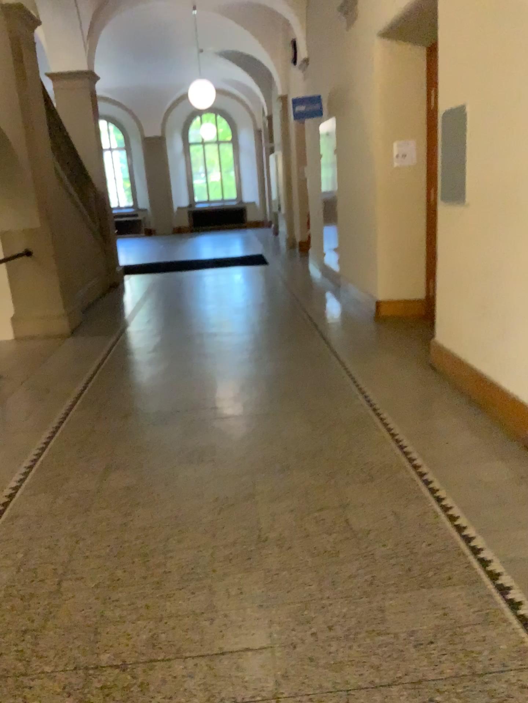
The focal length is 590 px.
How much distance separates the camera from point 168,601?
7.09 ft

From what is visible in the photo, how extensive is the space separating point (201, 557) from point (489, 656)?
112 centimetres

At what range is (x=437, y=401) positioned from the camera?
153 inches

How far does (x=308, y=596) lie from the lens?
2141 millimetres

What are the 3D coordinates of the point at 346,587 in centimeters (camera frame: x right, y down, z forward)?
(31, 90, 217)

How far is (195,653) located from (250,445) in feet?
5.16

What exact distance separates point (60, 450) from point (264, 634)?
6.54ft

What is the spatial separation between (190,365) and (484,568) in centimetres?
314

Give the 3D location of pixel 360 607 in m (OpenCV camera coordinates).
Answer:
(0.34, 0.92, 2.07)

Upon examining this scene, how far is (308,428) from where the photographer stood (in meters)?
3.60

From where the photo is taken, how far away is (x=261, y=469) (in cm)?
312

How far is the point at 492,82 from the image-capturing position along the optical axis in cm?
323

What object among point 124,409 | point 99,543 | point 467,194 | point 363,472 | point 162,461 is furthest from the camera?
point 124,409

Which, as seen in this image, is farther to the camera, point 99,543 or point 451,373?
point 451,373

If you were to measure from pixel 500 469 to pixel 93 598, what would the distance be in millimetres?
1992

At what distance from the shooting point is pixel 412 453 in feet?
10.4

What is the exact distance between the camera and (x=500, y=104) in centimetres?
316

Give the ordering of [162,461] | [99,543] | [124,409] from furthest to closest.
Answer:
[124,409], [162,461], [99,543]

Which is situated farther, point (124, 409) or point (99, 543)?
point (124, 409)

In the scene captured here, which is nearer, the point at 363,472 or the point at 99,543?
the point at 99,543

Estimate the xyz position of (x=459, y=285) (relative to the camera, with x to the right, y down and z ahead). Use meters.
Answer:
(1.32, -0.39, 3.96)

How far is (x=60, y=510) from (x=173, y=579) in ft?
2.79

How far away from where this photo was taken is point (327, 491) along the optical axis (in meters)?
2.85
